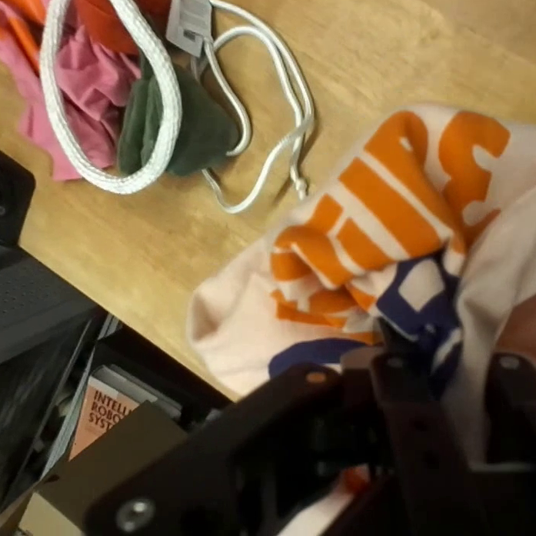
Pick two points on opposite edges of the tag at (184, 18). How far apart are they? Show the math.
Physical span ≈ 3.2 cm
Edge pixels: (169, 15), (211, 23)
Apparent span = sqrt((211 - 169)^2 + (23 - 15)^2) = 43 px
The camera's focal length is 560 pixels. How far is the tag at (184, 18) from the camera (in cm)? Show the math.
Distance = focal length * physical span / apparent span = 560 * 3.2 / 43 = 41.7 cm
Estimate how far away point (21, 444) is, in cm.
163.5
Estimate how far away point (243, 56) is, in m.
0.45
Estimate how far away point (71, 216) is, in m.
0.55
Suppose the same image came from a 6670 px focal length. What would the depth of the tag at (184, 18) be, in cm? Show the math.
Distance = focal length * physical span / apparent span = 6670 * 3.2 / 43 = 496.4 cm
